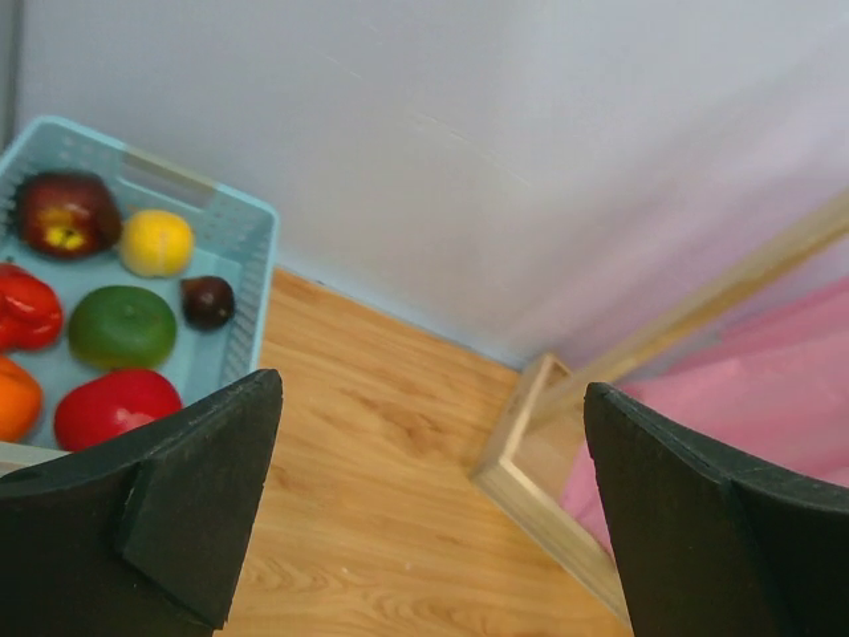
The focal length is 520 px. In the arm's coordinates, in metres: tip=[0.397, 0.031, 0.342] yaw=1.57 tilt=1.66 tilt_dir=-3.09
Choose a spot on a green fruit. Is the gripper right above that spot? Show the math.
Green fruit: at (122, 325)
Spot straight below the gripper: below the image
Offset right in the image ≈ -0.115 m
Offset up in the image ≈ 0.179 m
Image right, in the arm's axes = (cos(yaw), sin(yaw)) = (cos(1.57), sin(1.57)) = (0.001, 1.000)
Image up, in the arm's axes = (-sin(yaw), cos(yaw)) = (-1.000, 0.001)
Move = offset right · image right + offset up · image up = -0.115 · (0.001, 1.000) + 0.179 · (-1.000, 0.001) = (-0.179, -0.115) m
New position = tip + move = (0.397, 0.031) + (-0.179, -0.115) = (0.218, -0.084) m
Distance to move = √((-0.179)² + (-0.115)²) = 0.213 m
Lined up (within 0.02 m)? 0.213 ≥ 0.02, so no
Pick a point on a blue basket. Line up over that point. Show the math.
Blue basket: at (234, 224)
Spot straight below the gripper: below the image
Offset right in the image ≈ -0.079 m
Offset up in the image ≈ 0.346 m
Image right, in the arm's axes = (cos(yaw), sin(yaw)) = (cos(1.57), sin(1.57)) = (0.001, 1.000)
Image up, in the arm's axes = (-sin(yaw), cos(yaw)) = (-1.000, 0.001)
Move = offset right · image right + offset up · image up = -0.079 · (0.001, 1.000) + 0.346 · (-1.000, 0.001) = (-0.346, -0.079) m
New position = tip + move = (0.397, 0.031) + (-0.346, -0.079) = (0.051, -0.048) m
Distance to move = √((-0.346)² + (-0.079)²) = 0.355 m
Lined up already (within 0.02 m)? 0.355 ≥ 0.02, so no
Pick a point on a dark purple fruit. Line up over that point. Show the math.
Dark purple fruit: at (207, 295)
Spot straight below the gripper: below the image
Offset right in the image ≈ -0.071 m
Offset up in the image ≈ 0.251 m
Image right, in the arm's axes = (cos(yaw), sin(yaw)) = (cos(1.57), sin(1.57)) = (0.001, 1.000)
Image up, in the arm's axes = (-sin(yaw), cos(yaw)) = (-1.000, 0.001)
Move = offset right · image right + offset up · image up = -0.071 · (0.001, 1.000) + 0.251 · (-1.000, 0.001) = (-0.251, -0.071) m
New position = tip + move = (0.397, 0.031) + (-0.251, -0.071) = (0.146, -0.040) m
Distance to move = √((-0.251)² + (-0.071)²) = 0.261 m
Lined up already (within 0.02 m)? 0.261 ≥ 0.02, so no
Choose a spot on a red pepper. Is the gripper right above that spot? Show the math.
Red pepper: at (31, 308)
Spot straight below the gripper: below the image
Offset right in the image ≈ -0.172 m
Offset up in the image ≈ 0.169 m
Image right, in the arm's axes = (cos(yaw), sin(yaw)) = (cos(1.57), sin(1.57)) = (0.001, 1.000)
Image up, in the arm's axes = (-sin(yaw), cos(yaw)) = (-1.000, 0.001)
Move = offset right · image right + offset up · image up = -0.172 · (0.001, 1.000) + 0.169 · (-1.000, 0.001) = (-0.169, -0.172) m
New position = tip + move = (0.397, 0.031) + (-0.169, -0.172) = (0.228, -0.141) m
Distance to move = √((-0.169)² + (-0.172)²) = 0.241 m
Lined up (within 0.02 m)? 0.241 ≥ 0.02, so no
